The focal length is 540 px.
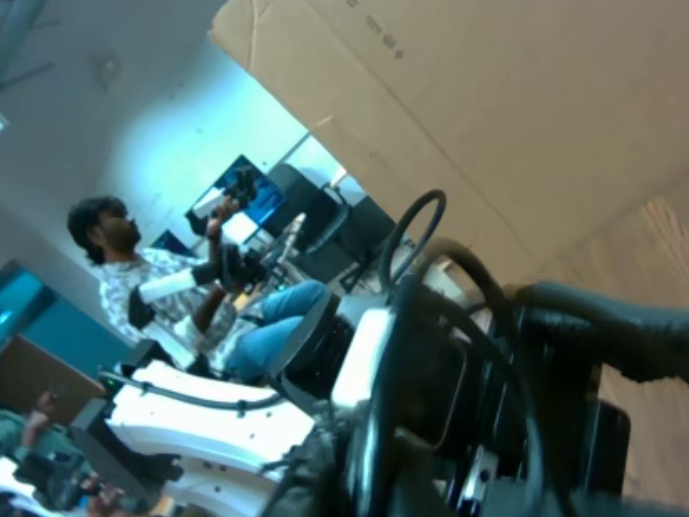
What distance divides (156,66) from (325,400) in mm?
4249

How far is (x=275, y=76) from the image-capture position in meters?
0.858

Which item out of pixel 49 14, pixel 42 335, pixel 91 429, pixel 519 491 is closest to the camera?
pixel 519 491

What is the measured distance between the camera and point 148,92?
4123 mm

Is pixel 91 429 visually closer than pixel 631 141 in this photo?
Yes

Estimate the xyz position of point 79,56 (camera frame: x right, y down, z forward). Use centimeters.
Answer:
(-194.7, -149.1, 408.5)

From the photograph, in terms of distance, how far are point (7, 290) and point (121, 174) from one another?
60.22 inches

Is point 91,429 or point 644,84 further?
point 644,84

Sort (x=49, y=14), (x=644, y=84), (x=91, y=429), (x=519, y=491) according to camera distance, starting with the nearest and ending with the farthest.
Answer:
(x=519, y=491) → (x=91, y=429) → (x=644, y=84) → (x=49, y=14)

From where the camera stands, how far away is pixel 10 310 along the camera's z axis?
480.1cm

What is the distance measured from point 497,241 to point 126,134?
156.72 inches

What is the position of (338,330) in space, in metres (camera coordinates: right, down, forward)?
(-0.003, 0.038, 0.286)

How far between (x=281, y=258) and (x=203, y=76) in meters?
1.835

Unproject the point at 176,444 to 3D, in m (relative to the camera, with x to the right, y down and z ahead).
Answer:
(-0.129, 0.143, 0.423)

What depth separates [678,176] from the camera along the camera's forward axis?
82.6 centimetres

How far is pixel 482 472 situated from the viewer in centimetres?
21.7

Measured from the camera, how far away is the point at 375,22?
0.790m

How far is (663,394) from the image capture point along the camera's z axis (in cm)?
58.3

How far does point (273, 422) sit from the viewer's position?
0.390 m

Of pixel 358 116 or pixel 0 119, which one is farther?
pixel 0 119

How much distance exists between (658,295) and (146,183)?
4.278 m

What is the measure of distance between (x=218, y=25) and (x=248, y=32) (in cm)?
4.7

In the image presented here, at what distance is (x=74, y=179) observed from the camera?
4.513 m
